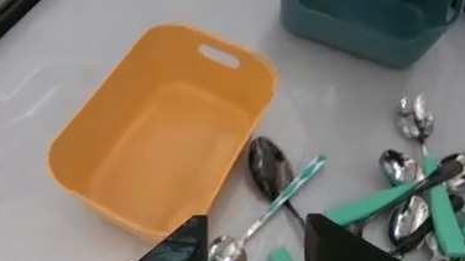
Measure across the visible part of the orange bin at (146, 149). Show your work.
Physical size: about 15.1 cm
Opposite edges: (99, 89), (231, 164)
Apparent size = sqrt((231 - 99)^2 + (164 - 89)^2) = 152 px
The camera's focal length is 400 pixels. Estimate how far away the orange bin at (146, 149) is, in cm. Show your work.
Depth = focal length * physical size / apparent size = 400 * 15.1 / 152 = 39.7 cm
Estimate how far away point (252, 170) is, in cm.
40.1
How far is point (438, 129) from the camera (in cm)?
45.3
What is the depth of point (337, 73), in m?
0.487
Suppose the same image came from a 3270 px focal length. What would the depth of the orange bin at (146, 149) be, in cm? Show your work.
Depth = focal length * physical size / apparent size = 3270 * 15.1 / 152 = 324.8 cm
